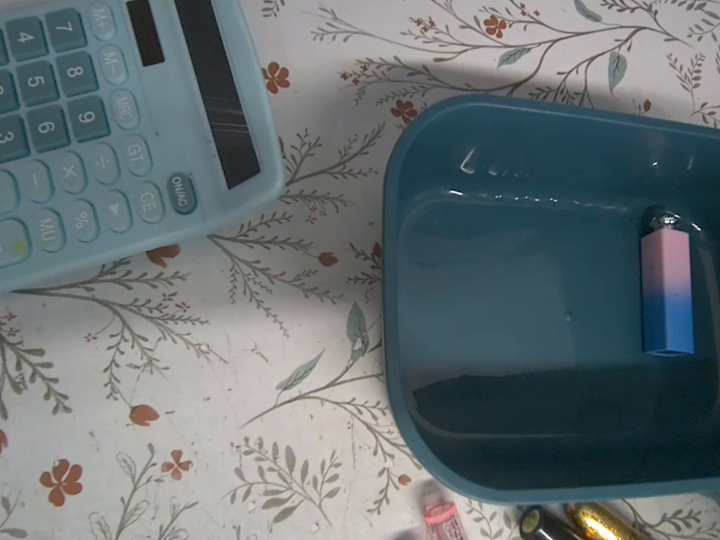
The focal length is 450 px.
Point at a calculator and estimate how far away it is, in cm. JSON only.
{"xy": [98, 126], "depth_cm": 20.3}
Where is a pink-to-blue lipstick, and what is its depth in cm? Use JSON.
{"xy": [665, 247], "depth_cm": 26.3}
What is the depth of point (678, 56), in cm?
32.9
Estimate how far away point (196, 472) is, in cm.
20.9
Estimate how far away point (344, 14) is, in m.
0.27
